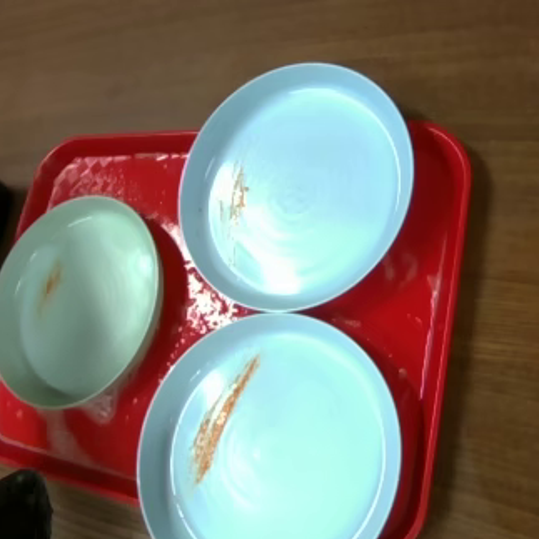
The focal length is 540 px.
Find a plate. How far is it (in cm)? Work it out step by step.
Location: (297, 182)
Edge pixels: (225, 292), (368, 78)
Size in the image = sqrt((368 - 225)^2 + (292 - 78)^2) = 257 px
True size ≈ 18.5 cm
Depth = focal length * true size / size in the image = 540 * 18.5 / 257 = 38.9 cm
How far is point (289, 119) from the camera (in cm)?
41.7
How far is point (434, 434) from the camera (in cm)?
33.1
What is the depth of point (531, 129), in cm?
36.9
